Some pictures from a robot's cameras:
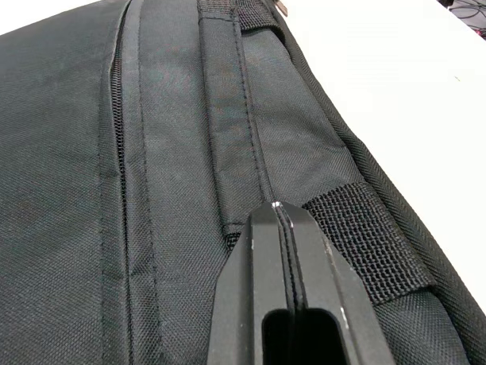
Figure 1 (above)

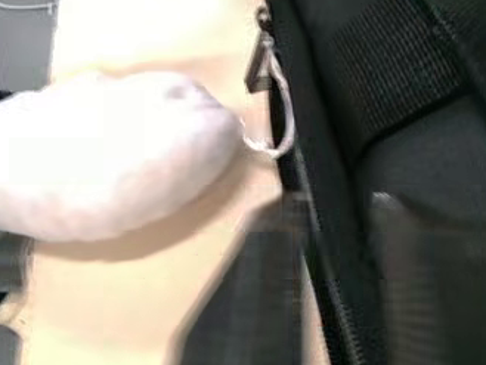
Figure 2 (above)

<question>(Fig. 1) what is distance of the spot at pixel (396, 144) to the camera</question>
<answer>150 millimetres</answer>
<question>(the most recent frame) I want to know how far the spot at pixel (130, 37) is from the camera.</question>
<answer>247 millimetres</answer>
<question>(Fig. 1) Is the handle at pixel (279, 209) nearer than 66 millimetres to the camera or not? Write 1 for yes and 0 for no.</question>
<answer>0</answer>
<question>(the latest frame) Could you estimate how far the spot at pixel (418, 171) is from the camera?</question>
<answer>137 millimetres</answer>
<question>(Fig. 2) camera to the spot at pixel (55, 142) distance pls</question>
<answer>208 millimetres</answer>
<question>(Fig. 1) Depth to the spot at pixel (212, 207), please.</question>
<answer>105 millimetres</answer>
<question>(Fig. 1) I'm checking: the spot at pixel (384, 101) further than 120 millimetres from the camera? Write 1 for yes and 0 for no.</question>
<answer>1</answer>
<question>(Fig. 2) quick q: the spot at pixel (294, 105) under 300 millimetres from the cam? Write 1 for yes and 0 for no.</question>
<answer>1</answer>
